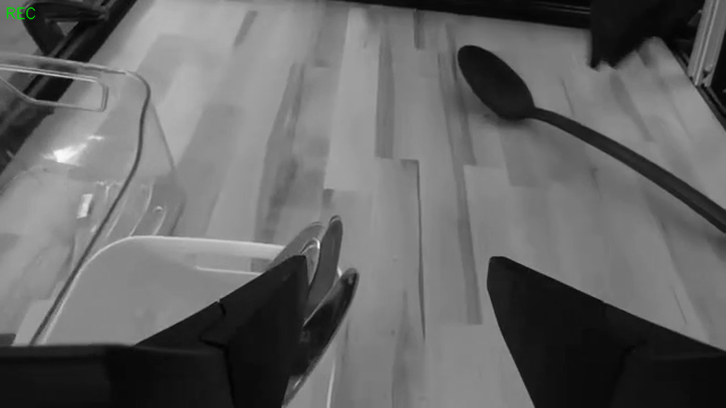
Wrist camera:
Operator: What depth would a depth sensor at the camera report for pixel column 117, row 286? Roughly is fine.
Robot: Roughly 208 mm
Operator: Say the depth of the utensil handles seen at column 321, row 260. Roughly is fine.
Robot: Roughly 201 mm
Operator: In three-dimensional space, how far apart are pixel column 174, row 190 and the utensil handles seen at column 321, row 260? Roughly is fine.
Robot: Roughly 184 mm
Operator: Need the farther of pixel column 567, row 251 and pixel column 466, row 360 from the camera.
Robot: Pixel column 567, row 251
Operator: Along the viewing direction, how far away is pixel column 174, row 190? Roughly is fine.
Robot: Roughly 313 mm
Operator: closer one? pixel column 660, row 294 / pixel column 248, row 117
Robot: Pixel column 660, row 294
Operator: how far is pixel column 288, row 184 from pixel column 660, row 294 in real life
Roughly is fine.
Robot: Roughly 325 mm
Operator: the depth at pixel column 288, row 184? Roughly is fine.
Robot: Roughly 327 mm
